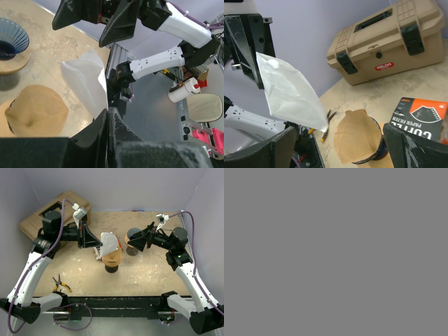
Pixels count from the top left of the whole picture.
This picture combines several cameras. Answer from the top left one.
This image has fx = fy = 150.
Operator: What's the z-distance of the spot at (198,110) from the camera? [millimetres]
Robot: The depth is 1374 millimetres.
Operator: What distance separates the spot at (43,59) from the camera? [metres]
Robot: The camera is 0.590 metres from the spot at (43,59).
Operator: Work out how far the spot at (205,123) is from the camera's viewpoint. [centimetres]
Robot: The depth is 131.3 centimetres.
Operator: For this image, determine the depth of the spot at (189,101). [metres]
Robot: I'd say 1.547 metres.
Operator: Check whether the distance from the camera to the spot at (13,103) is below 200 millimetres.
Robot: no
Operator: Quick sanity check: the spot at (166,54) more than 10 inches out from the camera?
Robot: yes
